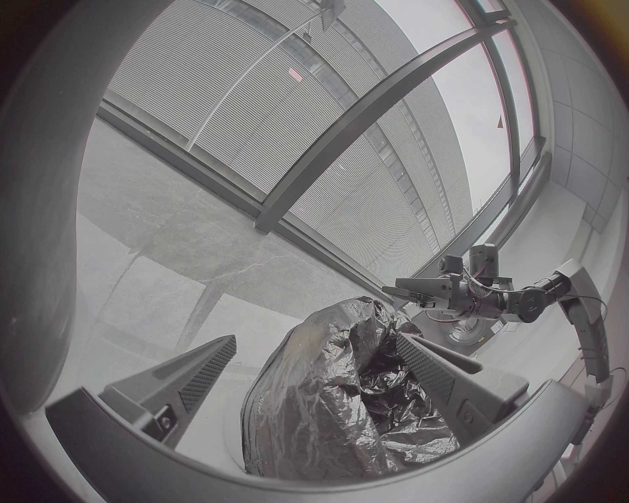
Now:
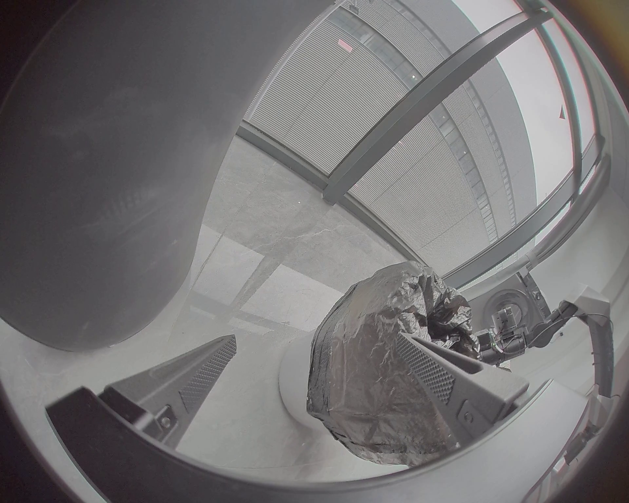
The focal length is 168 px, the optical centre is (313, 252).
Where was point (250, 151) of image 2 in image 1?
[172, 177]
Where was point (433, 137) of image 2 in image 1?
[370, 156]
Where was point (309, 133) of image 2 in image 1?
[239, 156]
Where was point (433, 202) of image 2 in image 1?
[373, 222]
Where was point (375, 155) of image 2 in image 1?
[309, 177]
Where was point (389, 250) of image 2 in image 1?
[333, 275]
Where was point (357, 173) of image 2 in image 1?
[290, 197]
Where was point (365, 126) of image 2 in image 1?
[299, 148]
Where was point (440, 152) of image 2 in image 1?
[377, 171]
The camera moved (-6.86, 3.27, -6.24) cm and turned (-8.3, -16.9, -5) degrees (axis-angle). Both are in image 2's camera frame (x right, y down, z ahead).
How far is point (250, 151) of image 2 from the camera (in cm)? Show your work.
In image 1: (172, 177)
Lens distortion: too large to triangulate
Estimated depth ~ 60.5 cm
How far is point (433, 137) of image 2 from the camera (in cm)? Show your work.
In image 1: (370, 156)
Lens distortion: too large to triangulate
Estimated depth ~ 60.1 cm
